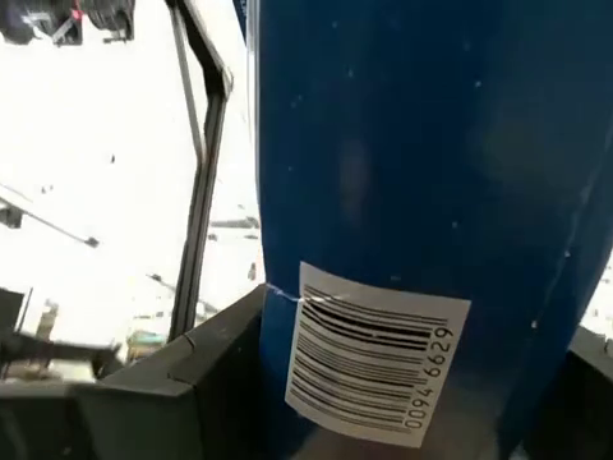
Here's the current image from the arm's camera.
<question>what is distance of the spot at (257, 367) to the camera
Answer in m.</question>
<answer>0.088 m.</answer>
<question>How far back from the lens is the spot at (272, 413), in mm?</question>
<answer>78 mm.</answer>
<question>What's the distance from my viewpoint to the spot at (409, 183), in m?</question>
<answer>0.052 m.</answer>
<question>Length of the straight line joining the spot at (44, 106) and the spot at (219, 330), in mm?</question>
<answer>3164 mm.</answer>
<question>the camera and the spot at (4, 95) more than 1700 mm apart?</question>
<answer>Yes.</answer>
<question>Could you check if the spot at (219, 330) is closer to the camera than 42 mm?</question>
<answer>No.</answer>
